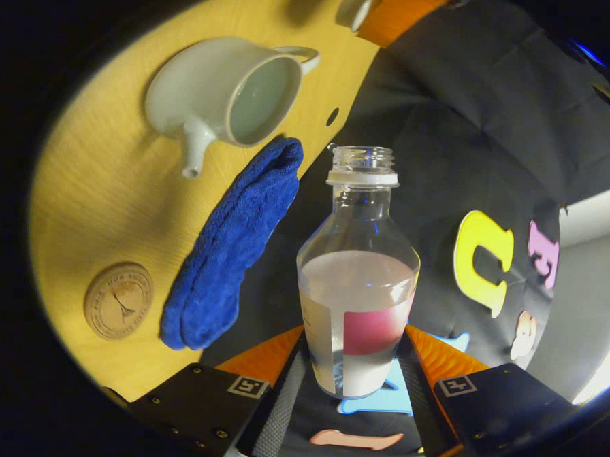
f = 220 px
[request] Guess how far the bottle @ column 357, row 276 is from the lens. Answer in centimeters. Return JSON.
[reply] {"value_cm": 7.5}
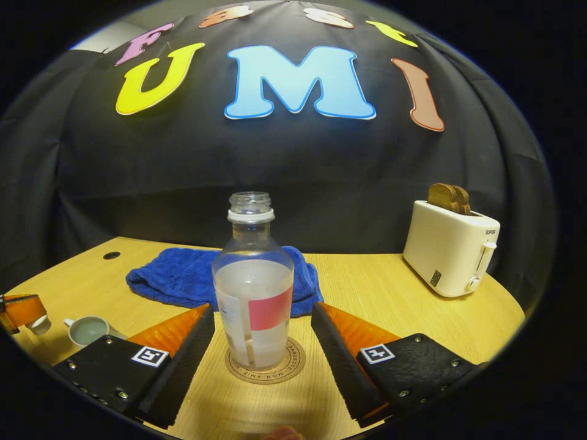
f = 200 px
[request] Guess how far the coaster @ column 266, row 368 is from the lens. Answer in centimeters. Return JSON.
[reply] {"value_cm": 14.3}
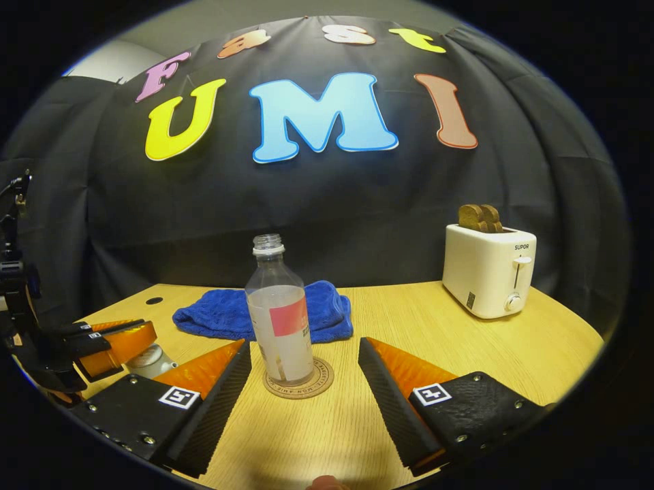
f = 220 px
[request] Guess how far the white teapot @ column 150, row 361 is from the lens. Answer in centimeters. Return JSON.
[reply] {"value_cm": 14.2}
